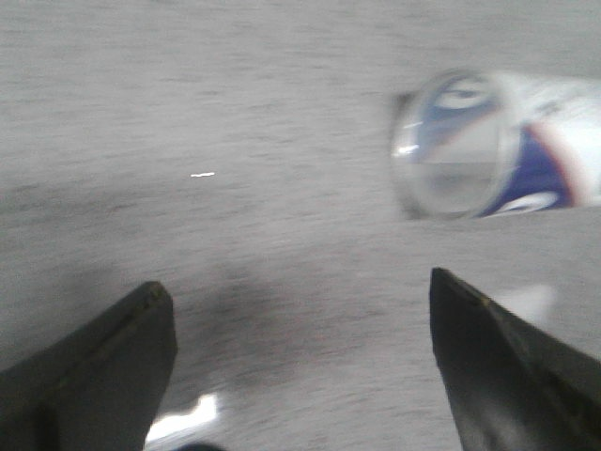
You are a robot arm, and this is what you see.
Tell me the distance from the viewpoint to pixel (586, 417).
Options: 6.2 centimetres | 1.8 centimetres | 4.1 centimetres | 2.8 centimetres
6.2 centimetres
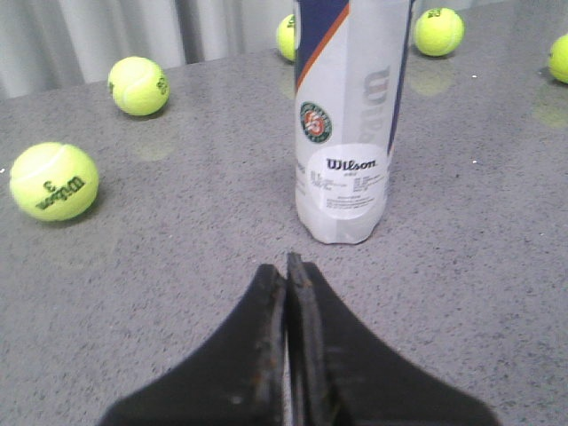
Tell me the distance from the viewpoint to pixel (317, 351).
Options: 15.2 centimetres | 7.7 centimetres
7.7 centimetres
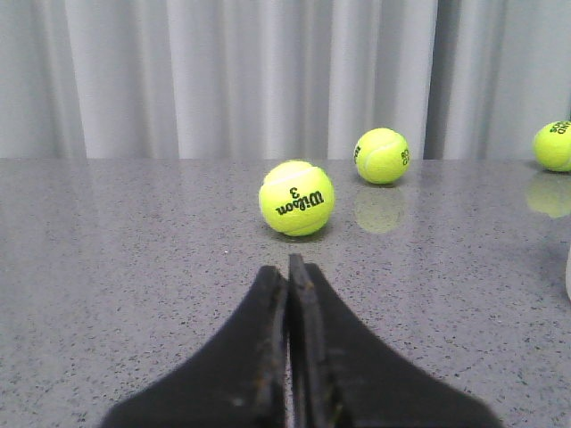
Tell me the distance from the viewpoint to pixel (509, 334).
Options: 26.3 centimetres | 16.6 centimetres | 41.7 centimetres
26.3 centimetres
